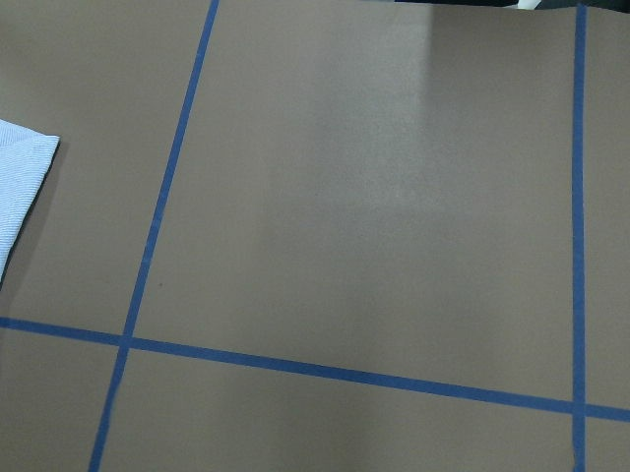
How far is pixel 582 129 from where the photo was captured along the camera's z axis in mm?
443

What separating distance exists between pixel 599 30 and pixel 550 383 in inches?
14.26

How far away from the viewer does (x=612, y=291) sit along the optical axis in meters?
0.398

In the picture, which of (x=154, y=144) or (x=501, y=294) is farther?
(x=154, y=144)

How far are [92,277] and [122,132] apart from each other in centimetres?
15.9

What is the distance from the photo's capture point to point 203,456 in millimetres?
390

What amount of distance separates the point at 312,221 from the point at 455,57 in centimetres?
23.2

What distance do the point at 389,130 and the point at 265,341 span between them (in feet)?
0.790

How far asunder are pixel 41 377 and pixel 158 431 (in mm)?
126

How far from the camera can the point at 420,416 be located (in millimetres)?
384

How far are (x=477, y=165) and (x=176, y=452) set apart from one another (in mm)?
380

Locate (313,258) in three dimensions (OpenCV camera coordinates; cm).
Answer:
(-0.3, 2.2, 43.1)

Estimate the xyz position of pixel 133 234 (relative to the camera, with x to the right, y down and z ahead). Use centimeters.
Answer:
(-18.2, 0.0, 45.4)

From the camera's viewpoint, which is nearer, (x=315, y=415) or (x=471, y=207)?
(x=315, y=415)

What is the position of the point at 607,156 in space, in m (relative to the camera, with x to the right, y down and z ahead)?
(0.278, -0.074, 0.432)

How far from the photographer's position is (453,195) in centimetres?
43.6

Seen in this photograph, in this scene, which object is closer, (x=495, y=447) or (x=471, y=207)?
(x=495, y=447)

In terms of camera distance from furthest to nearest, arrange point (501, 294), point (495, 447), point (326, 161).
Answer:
point (326, 161) > point (501, 294) > point (495, 447)

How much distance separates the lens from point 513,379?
1.265ft

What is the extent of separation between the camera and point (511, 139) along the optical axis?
446 millimetres

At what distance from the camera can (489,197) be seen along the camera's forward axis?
17.01 inches

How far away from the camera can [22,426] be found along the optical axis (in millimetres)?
411

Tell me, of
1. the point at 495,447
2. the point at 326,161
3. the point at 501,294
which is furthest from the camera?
the point at 326,161
